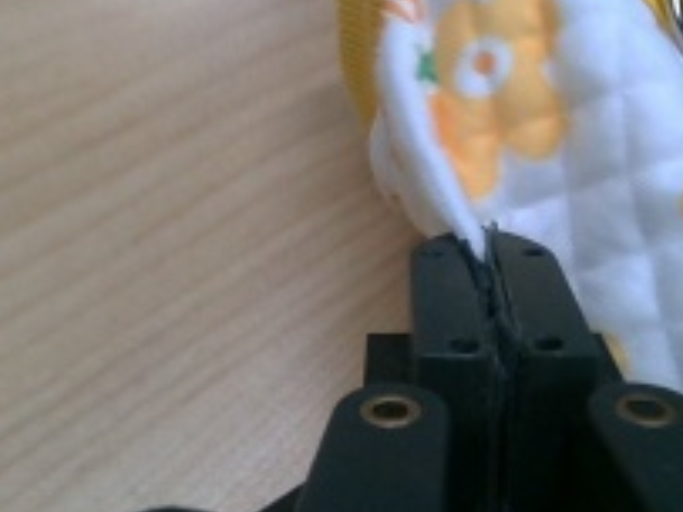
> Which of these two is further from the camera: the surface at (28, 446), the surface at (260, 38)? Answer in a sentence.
The surface at (260, 38) is more distant.
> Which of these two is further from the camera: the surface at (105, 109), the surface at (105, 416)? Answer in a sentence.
The surface at (105, 109) is more distant.
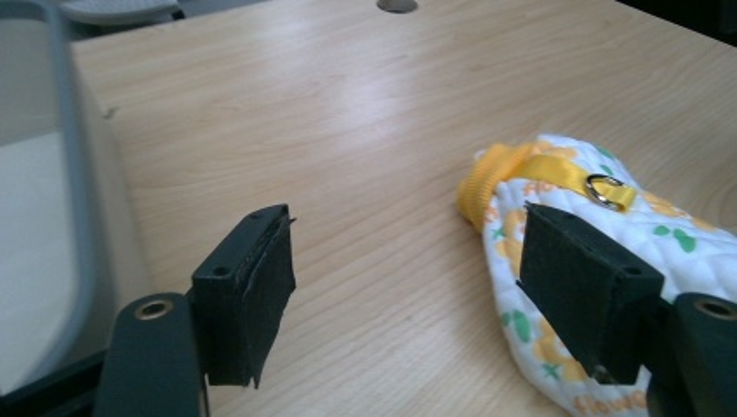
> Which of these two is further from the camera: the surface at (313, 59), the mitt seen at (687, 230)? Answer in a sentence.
The surface at (313, 59) is more distant.
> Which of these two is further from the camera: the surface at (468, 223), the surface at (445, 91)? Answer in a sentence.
The surface at (445, 91) is more distant.
